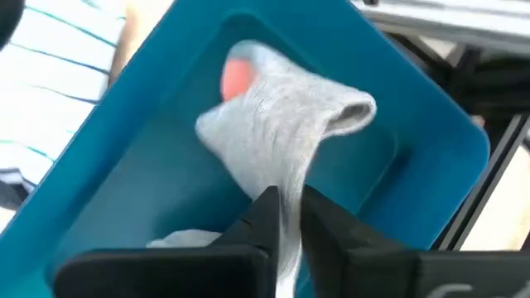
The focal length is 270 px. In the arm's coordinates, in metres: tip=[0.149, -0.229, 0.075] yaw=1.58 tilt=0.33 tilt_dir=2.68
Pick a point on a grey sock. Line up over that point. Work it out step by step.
Grey sock: pixel (281, 124)
Where the gripper would land: (261, 170)
Gap right in the image ≈ -0.003 m
Gap up in the image ≈ 0.031 m
Image right, in the arm's axes = (cos(yaw), sin(yaw)) = (cos(1.58), sin(1.58)) = (-0.009, 1.000)
Image up, in the arm's axes = (-sin(yaw), cos(yaw)) = (-1.000, -0.009)
Move = gap right × image right + gap up × image up = -0.003 × (-0.009, 1.000) + 0.031 × (-1.000, -0.009) = (-0.031, -0.003) m
Goal = tip + move = (0.149, -0.229) + (-0.031, -0.003) = (0.118, -0.232) m
Length of the move = √((-0.031)² + (-0.003)²) = 0.031 m
Already lined up (within 0.02 m)? 0.031 ≥ 0.02, so no
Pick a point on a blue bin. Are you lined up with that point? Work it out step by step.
Blue bin: pixel (414, 124)
Where the gripper would land: (261, 170)
Gap right in the image ≈ 0.106 m
Gap up in the image ≈ 0.034 m
Image right, in the arm's axes = (cos(yaw), sin(yaw)) = (cos(1.58), sin(1.58)) = (-0.009, 1.000)
Image up, in the arm's axes = (-sin(yaw), cos(yaw)) = (-1.000, -0.009)
Move = gap right × image right + gap up × image up = 0.106 × (-0.009, 1.000) + 0.034 × (-1.000, -0.009) = (-0.035, 0.106) m
Goal = tip + move = (0.149, -0.229) + (-0.035, 0.106) = (0.114, -0.123) m
Length of the move = √((-0.035)² + 0.106²) = 0.112 m
Lined up (within 0.02 m)? 0.112 ≥ 0.02, so no
